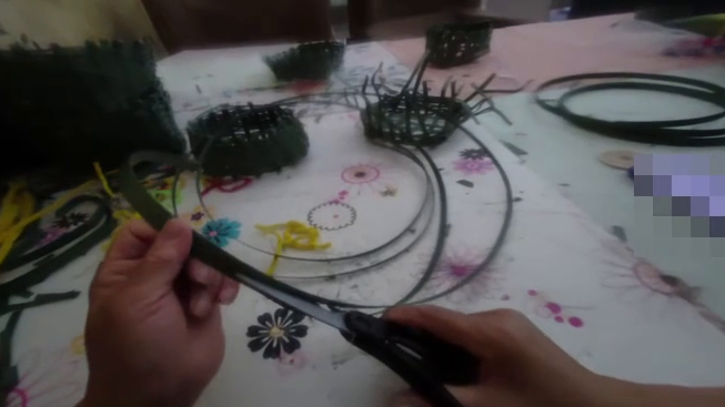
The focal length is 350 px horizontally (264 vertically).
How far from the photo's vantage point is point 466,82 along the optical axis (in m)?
0.73

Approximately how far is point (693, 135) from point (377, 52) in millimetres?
757

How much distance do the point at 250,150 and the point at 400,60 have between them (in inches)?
25.17

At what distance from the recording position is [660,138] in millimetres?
503

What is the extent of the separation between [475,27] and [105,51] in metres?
0.73

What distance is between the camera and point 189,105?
730 mm

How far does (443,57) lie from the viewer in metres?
0.77

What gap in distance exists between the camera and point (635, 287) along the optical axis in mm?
313

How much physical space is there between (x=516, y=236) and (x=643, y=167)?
8.71 inches

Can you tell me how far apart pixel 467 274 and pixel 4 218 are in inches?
21.80

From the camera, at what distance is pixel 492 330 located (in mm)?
204

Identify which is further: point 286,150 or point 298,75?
point 298,75

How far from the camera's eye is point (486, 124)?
0.55 metres

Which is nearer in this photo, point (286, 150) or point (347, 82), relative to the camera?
point (286, 150)

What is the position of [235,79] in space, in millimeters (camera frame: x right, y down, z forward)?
(-325, -418, 825)

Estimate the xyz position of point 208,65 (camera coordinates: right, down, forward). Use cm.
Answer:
(-44.6, -53.0, 92.7)

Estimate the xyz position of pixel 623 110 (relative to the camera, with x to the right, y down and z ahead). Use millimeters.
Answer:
(422, -202, 558)

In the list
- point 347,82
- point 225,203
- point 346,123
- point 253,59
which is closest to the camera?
point 225,203

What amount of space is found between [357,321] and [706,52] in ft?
3.47

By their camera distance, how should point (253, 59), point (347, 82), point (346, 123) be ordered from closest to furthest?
point (346, 123) → point (347, 82) → point (253, 59)

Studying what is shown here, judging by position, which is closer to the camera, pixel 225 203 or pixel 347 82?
pixel 225 203

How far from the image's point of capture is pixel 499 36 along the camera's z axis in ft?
3.16

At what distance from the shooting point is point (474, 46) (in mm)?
749
